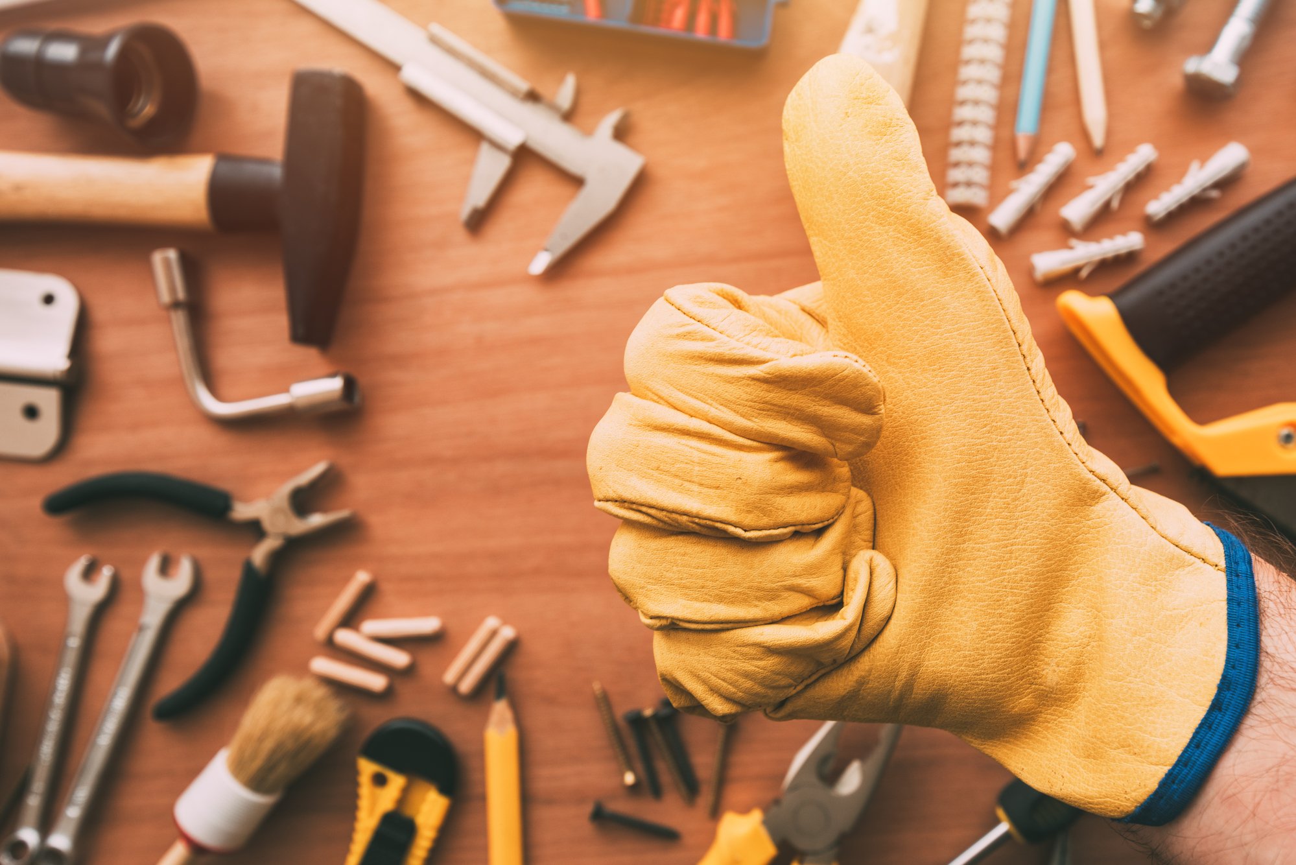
1. What's the z-distance of the metal screw seen at column 614, row 735 from the camera?
1: 1.321 m
2: 0.538 m
3: 0.843 m
4: 0.343 m
4: 0.343 m
2. The yellow leather work glove — depth?
1: 0.357 m
2: 0.241 m
2: 0.241 m
3. From where this photo was taken, how far away is the wooden dowel pin seen at column 402, row 628?
1: 0.176 m
2: 0.354 m
2: 0.354 m
4. I'd like the distance from the camera to the surface at column 992, row 26.
1: 0.318 m
2: 0.069 m
3: 0.148 m
1: 0.318 m
5. Compute the depth of the surface at column 758, row 277 in camera coordinates.
1: 0.690 m
2: 0.167 m
3: 0.339 m
4: 1.405 m
3: 0.339 m
